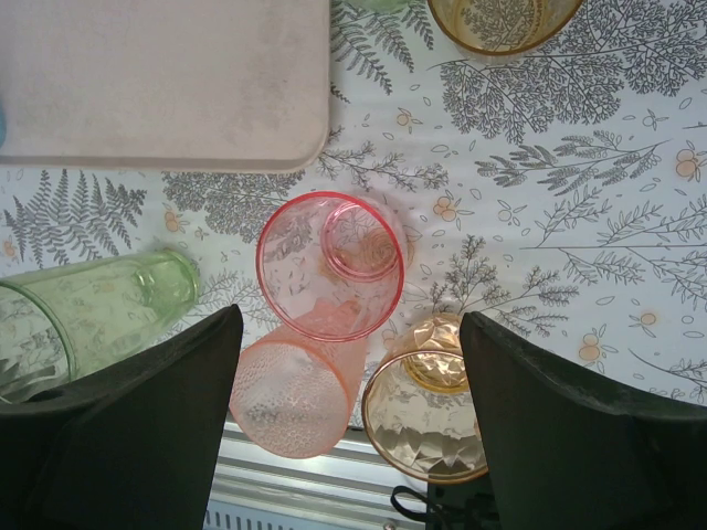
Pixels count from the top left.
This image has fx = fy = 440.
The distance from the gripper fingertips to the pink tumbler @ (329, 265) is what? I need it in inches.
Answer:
7
